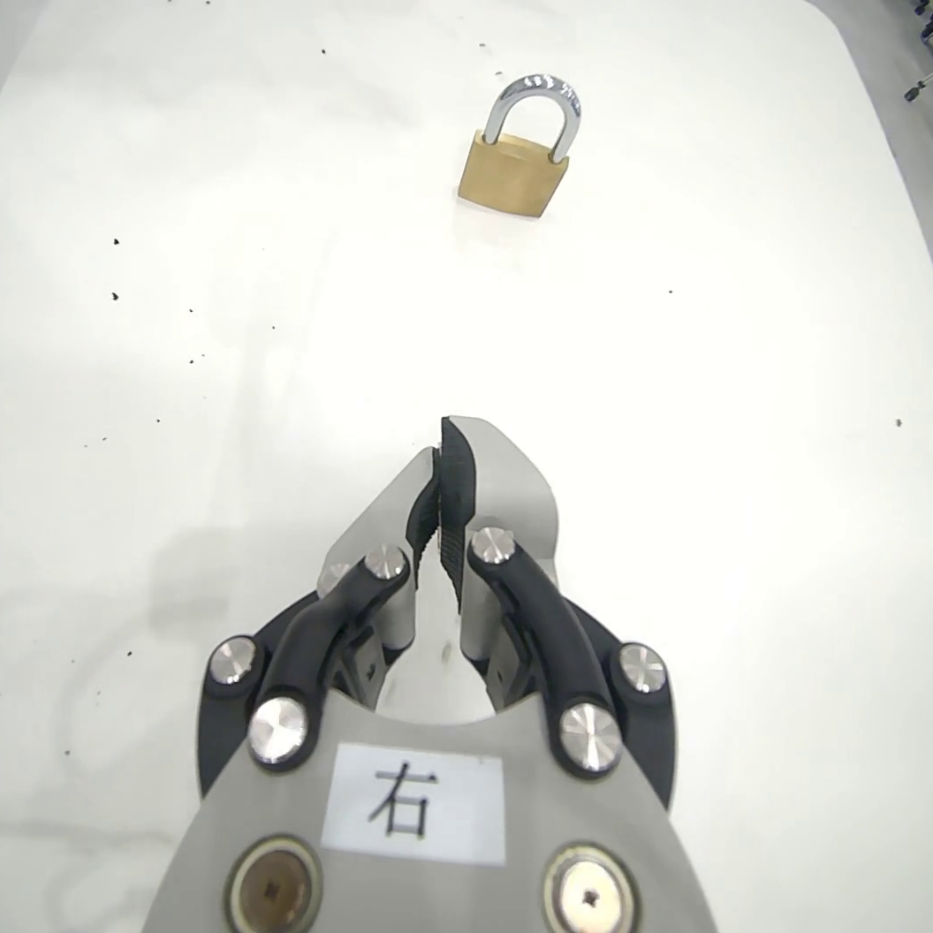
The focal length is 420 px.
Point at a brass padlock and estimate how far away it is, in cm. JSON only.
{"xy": [509, 173], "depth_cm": 19.5}
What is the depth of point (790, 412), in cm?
21.0
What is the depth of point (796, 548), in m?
0.192
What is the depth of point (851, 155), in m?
0.271
